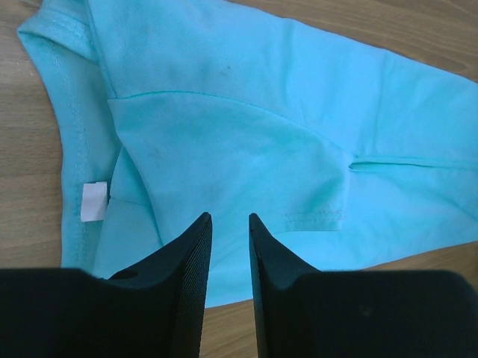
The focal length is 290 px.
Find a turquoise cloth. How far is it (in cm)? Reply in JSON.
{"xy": [231, 111], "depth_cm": 18.6}
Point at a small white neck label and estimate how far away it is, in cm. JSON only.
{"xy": [95, 193], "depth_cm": 17.4}
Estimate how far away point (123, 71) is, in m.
0.152
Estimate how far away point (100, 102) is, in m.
0.171
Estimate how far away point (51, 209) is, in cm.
17.4
